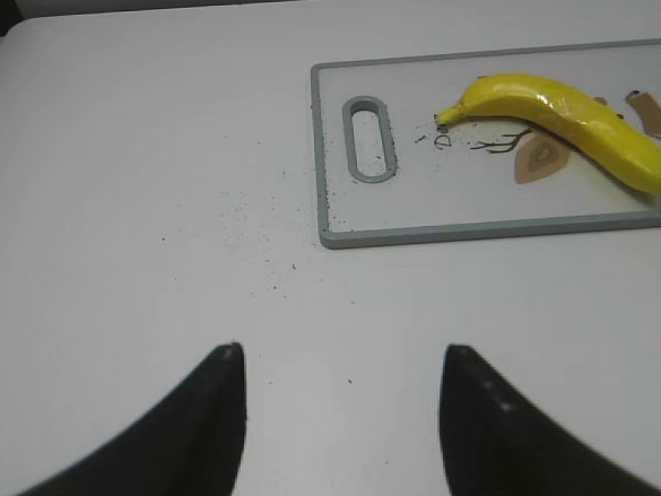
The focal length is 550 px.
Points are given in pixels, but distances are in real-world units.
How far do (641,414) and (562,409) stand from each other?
0.044 metres

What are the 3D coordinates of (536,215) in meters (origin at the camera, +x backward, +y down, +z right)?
(-0.415, -0.025, 0.154)

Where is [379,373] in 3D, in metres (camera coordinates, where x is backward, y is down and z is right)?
(-0.352, 0.079, 0.031)

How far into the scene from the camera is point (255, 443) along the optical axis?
33.2cm

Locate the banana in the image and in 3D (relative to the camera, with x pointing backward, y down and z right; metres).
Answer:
(567, 121), at (-0.436, -0.099, 0.186)

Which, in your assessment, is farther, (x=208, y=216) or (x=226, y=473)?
(x=208, y=216)

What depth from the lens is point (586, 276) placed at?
0.384 meters

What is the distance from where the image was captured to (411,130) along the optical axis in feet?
1.589

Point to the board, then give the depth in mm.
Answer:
[420,227], 417 mm

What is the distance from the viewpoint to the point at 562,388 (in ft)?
1.102

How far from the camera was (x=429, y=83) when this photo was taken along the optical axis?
52.3 centimetres

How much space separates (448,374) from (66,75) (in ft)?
1.964

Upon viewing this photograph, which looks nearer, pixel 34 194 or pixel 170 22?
pixel 34 194

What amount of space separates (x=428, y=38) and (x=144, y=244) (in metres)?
0.354

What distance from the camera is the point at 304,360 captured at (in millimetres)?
362

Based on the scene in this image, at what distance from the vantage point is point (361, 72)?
54.3 cm

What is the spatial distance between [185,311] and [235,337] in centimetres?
4.4

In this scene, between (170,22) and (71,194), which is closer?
(71,194)

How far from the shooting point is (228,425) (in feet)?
0.338
